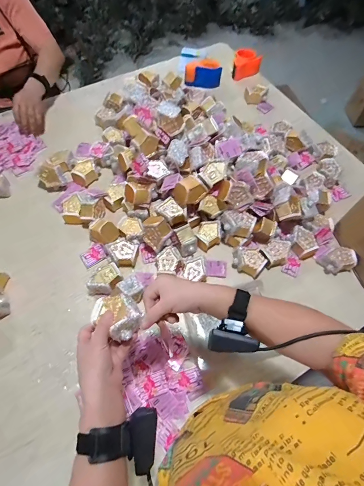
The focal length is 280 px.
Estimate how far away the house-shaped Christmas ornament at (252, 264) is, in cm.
74.8
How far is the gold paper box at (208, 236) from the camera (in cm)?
77.0
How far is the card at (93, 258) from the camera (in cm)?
75.7
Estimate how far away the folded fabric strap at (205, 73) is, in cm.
110.2
